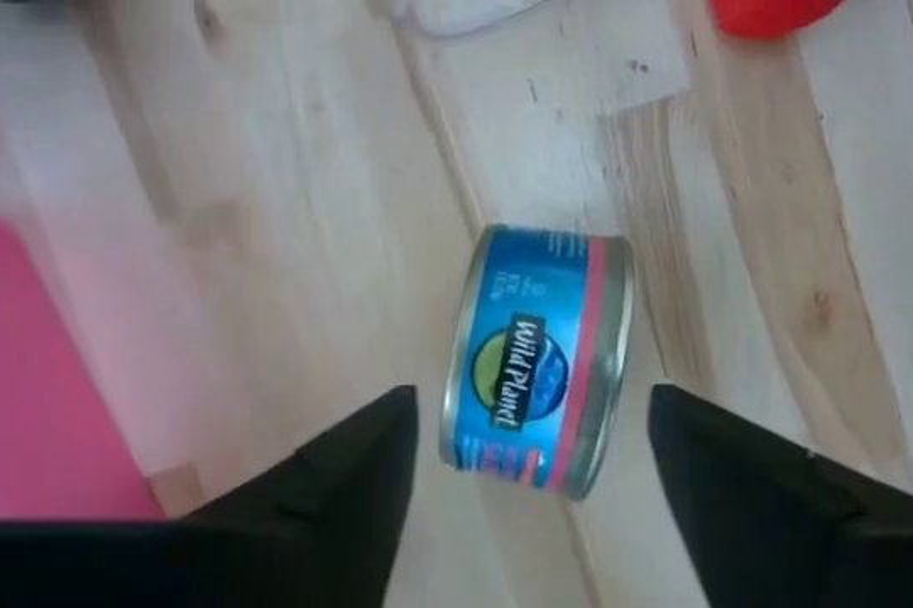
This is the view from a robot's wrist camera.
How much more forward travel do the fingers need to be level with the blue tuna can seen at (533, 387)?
The axial distance from the jaws to the blue tuna can seen at (533, 387) is 2.8 cm.
